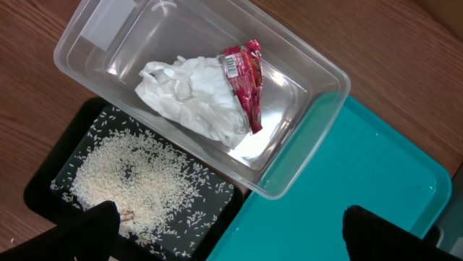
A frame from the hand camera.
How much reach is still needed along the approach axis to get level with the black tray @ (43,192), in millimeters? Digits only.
207
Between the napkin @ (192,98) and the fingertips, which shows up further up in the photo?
the napkin @ (192,98)
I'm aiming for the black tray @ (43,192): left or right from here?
left
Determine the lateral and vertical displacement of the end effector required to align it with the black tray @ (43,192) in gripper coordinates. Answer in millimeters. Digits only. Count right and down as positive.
(-290, 168)
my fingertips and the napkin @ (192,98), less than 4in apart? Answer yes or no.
no
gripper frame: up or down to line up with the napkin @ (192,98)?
down
